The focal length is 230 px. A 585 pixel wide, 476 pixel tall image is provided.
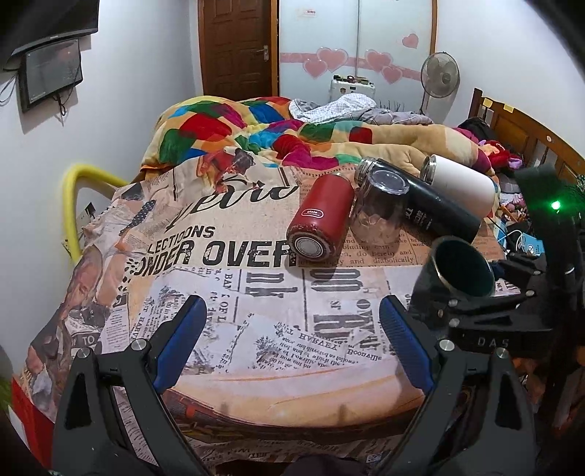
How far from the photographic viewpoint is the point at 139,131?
1267 millimetres

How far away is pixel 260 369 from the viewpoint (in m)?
0.18

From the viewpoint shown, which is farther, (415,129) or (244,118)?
(244,118)

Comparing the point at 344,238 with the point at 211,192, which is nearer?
the point at 344,238

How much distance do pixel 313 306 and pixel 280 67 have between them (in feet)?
6.92

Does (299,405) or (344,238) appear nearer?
(299,405)

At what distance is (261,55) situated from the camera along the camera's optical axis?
1929mm

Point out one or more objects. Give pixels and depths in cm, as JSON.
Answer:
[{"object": "cup", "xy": [459, 267], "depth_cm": 16.8}, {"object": "colourful blanket", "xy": [256, 128], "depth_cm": 81.2}]

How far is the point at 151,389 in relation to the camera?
0.05 m

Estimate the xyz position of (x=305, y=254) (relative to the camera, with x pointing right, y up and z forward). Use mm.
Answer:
(15, -20, 251)

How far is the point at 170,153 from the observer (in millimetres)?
608

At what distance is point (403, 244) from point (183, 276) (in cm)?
29.1

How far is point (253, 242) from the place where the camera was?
0.957 ft

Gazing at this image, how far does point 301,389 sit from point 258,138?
30.18 inches

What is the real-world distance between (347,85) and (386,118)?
1069mm

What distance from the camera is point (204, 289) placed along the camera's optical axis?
242mm

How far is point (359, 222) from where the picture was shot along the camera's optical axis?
0.919 ft

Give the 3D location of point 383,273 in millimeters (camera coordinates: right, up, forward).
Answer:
(109, -45, 251)
